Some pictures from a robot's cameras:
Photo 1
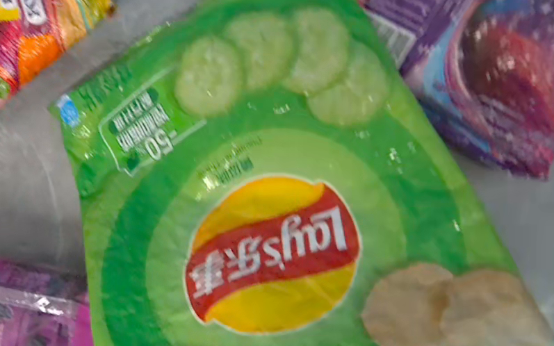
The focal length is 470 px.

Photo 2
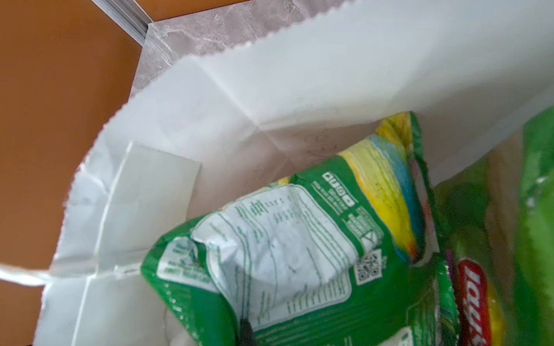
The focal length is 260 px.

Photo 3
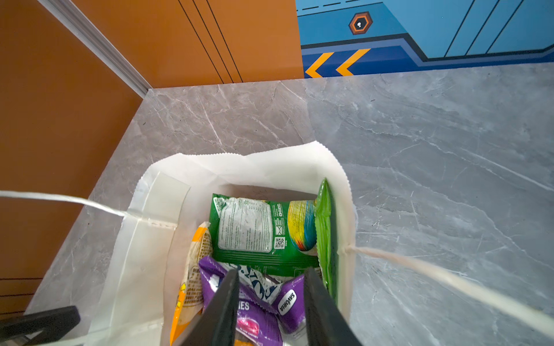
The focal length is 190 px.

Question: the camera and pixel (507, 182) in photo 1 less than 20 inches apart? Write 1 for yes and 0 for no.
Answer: 1

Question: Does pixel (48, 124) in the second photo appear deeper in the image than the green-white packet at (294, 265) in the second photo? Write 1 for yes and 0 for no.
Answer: 1

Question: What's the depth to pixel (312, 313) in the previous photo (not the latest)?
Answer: approximately 4.0 inches

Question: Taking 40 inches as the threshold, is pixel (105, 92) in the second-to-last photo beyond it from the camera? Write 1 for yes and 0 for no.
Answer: 0

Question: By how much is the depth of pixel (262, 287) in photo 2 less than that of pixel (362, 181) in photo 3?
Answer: 11.6 inches

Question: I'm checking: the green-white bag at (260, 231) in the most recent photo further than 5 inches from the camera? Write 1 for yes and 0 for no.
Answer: 1

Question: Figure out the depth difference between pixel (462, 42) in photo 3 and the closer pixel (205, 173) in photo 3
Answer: approximately 8.2 inches

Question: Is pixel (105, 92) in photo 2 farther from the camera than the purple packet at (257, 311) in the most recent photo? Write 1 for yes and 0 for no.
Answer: 1

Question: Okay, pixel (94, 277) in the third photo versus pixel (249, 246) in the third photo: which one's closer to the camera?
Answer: pixel (249, 246) in the third photo

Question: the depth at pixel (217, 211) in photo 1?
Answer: approximately 9.1 inches

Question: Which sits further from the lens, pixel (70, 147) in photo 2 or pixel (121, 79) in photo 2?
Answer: pixel (121, 79) in photo 2

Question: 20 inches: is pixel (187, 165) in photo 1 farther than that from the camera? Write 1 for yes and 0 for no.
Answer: 0

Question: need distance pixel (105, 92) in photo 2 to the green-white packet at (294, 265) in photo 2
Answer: approximately 22.0 inches

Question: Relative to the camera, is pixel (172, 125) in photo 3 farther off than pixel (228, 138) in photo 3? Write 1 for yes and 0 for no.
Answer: 1

